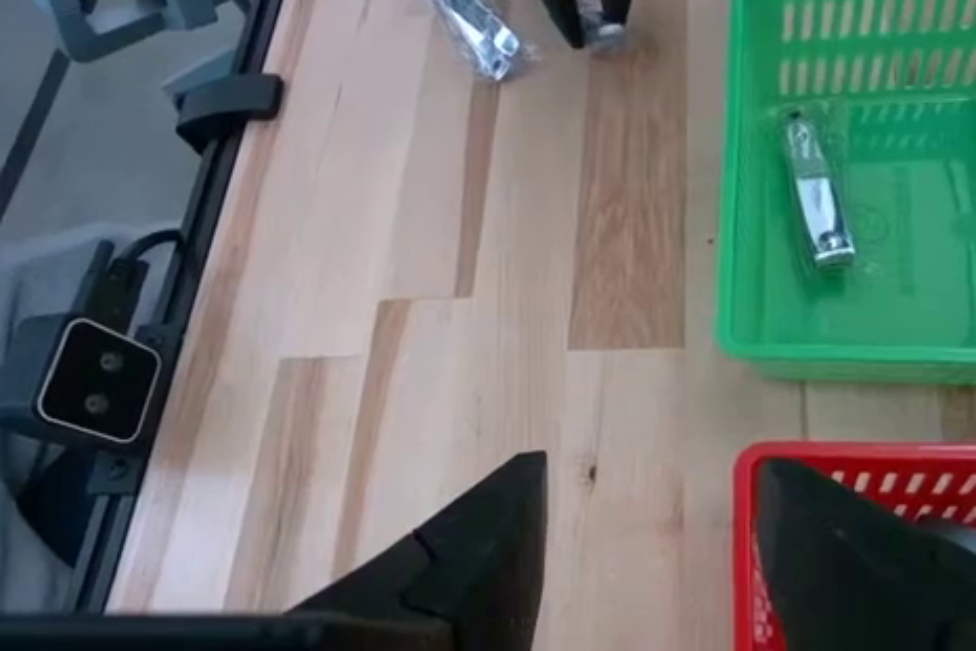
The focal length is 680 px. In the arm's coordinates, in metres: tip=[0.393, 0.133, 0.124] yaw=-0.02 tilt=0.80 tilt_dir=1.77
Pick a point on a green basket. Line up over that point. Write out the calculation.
Green basket: pixel (951, 72)
Where the gripper would land: (703, 572)
Offset right in the image ~ 0.110 m
Offset up in the image ~ 0.185 m
Image right, in the arm's axes = (cos(yaw), sin(yaw)) = (cos(-0.02), sin(-0.02)) = (1.000, -0.020)
Image up, in the arm's axes = (-sin(yaw), cos(yaw)) = (0.020, 1.000)
Move = offset right * image right + offset up * image up = 0.110 * (1.000, -0.020) + 0.185 * (0.020, 1.000) = (0.114, 0.183) m
Target = tip + move = (0.393, 0.133) + (0.114, 0.183) = (0.507, 0.316) m
Distance to move = sqrt(0.114**2 + 0.183**2) = 0.216 m
Lined up before the move (within 0.02 m)? 0.216 >= 0.02, so no
